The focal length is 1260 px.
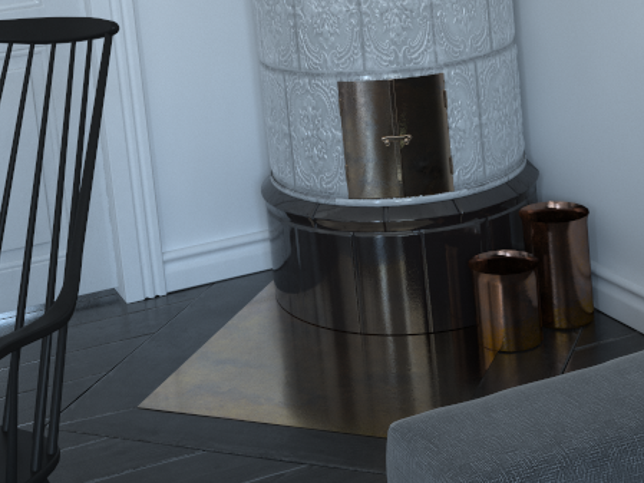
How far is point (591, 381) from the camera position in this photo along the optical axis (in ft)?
6.35

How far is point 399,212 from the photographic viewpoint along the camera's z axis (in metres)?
3.28

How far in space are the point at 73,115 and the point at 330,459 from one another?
4.40ft

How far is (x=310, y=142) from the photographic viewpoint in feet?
10.9

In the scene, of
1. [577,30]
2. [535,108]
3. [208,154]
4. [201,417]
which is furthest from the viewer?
[208,154]

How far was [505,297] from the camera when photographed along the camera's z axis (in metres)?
3.19

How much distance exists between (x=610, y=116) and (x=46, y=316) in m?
1.66

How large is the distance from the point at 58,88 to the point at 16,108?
13 cm

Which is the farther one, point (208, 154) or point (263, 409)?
point (208, 154)

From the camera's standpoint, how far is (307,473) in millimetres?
2766

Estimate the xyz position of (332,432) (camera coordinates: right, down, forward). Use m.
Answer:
(0.02, 0.41, 2.92)

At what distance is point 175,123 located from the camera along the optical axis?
3.69 metres

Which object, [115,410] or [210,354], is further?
[210,354]

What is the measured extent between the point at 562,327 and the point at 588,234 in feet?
0.87

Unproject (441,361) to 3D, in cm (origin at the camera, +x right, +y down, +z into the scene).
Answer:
(28, 28, 321)

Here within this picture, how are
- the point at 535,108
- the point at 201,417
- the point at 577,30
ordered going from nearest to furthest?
the point at 201,417 → the point at 577,30 → the point at 535,108

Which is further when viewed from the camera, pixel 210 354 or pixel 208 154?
pixel 208 154

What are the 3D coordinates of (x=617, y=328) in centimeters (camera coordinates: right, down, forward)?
(73, 20, 332)

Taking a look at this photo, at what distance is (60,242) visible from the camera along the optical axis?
3706 mm

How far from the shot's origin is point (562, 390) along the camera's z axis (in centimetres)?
192

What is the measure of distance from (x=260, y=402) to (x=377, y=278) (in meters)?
0.47

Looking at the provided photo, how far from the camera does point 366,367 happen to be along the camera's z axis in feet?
10.5

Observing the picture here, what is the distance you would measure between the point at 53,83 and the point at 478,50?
3.97ft
